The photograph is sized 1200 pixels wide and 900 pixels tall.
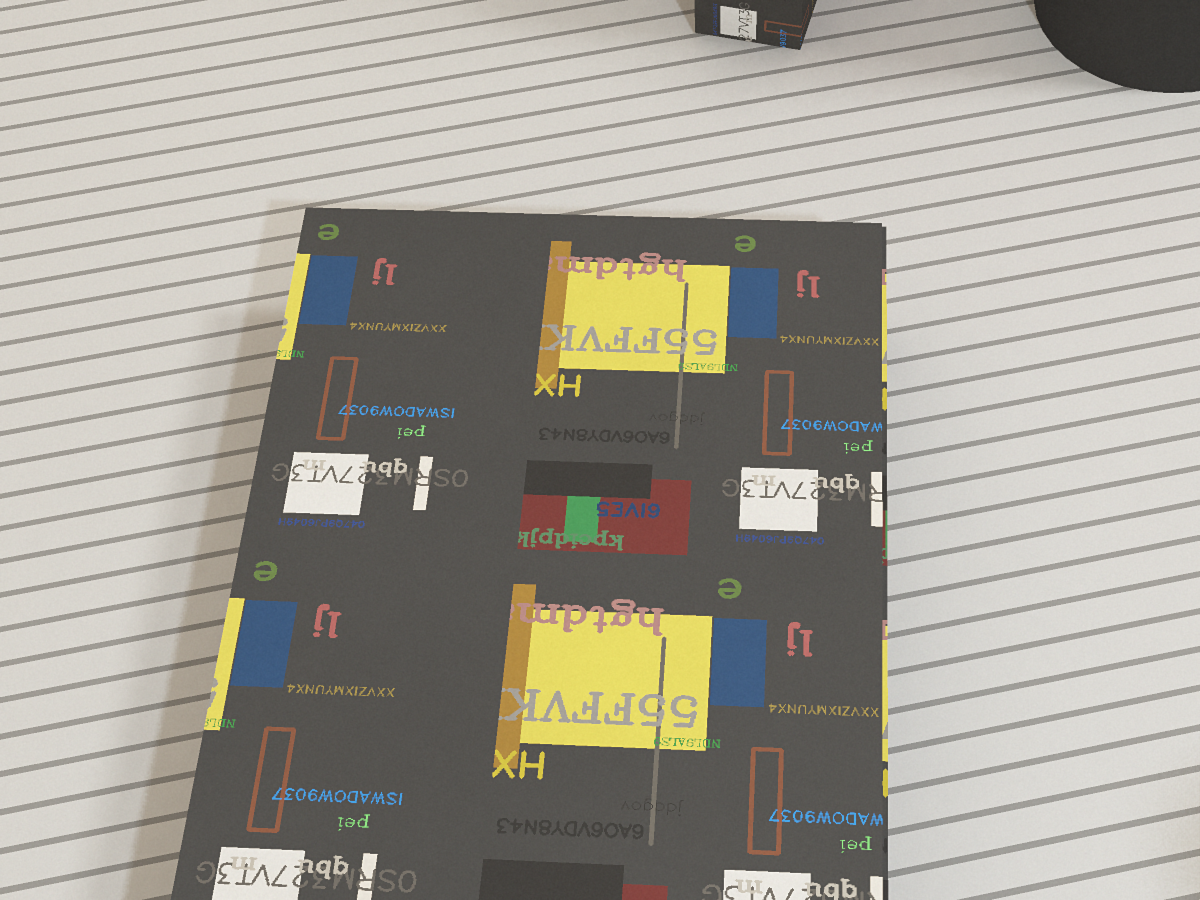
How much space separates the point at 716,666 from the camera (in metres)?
0.448

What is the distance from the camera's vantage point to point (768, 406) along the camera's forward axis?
48.4 cm

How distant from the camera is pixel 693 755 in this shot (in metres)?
0.436

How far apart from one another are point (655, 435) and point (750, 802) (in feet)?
0.272

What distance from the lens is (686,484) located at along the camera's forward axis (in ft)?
1.552

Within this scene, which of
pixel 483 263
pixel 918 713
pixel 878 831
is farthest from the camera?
pixel 483 263

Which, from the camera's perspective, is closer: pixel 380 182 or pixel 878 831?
pixel 878 831

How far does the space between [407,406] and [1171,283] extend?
17.3 centimetres

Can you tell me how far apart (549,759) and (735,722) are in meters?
0.034

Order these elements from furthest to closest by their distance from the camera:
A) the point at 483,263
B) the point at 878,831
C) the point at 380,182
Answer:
the point at 380,182 → the point at 483,263 → the point at 878,831

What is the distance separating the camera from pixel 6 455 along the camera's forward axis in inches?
20.58

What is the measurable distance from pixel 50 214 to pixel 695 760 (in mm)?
220

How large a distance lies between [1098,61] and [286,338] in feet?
0.678

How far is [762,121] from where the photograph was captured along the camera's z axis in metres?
0.577

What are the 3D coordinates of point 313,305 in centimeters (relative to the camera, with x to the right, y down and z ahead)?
(-5.8, -2.9, 50.5)

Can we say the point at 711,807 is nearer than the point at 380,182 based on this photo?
Yes

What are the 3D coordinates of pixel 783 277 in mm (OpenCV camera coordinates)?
(37, -35, 505)

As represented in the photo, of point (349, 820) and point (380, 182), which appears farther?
point (380, 182)

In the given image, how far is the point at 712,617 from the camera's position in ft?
1.490

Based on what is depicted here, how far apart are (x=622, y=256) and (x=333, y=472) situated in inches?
3.07

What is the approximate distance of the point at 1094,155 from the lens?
56.6cm

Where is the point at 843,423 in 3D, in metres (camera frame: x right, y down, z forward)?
(0.047, -0.005, 0.481)

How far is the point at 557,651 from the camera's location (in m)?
0.451
